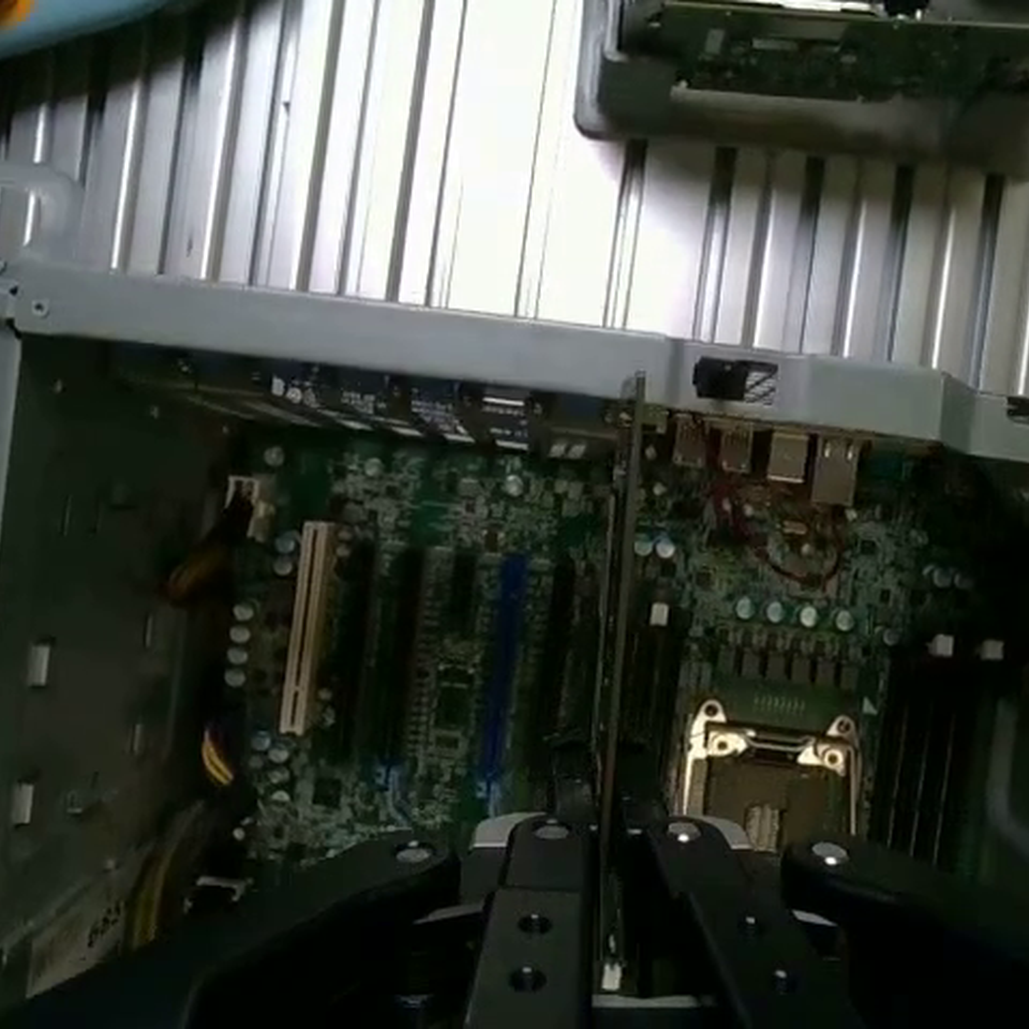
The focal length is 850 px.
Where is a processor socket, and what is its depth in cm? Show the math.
Position in the image: (781, 783)
Edges: (682, 767), (856, 790)
Span in the image = sqrt((856 - 682)**2 + (790 - 767)**2) = 176 px
Physical span ~ 7.4 cm
Depth = focal length * physical span / span in the image = 850 * 7.4 / 176 = 35.7 cm
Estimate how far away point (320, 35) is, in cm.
36.7
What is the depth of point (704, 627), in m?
0.353
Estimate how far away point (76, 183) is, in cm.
36.5
